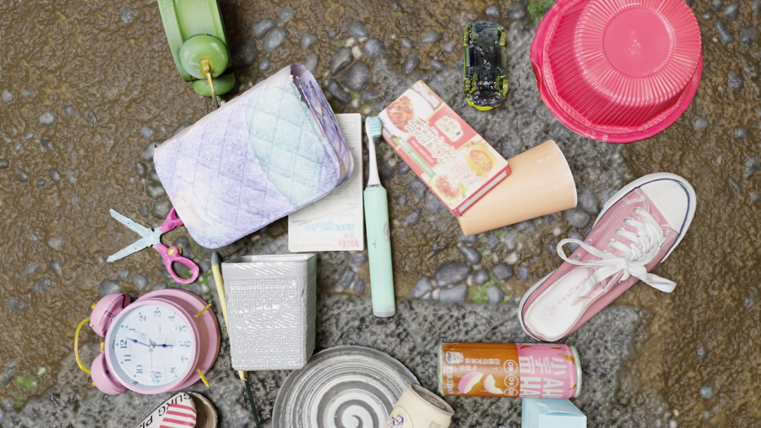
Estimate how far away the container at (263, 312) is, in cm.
59.2
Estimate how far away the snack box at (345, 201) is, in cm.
62.3
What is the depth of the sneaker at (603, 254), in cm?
58.1
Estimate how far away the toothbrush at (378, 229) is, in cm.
61.0
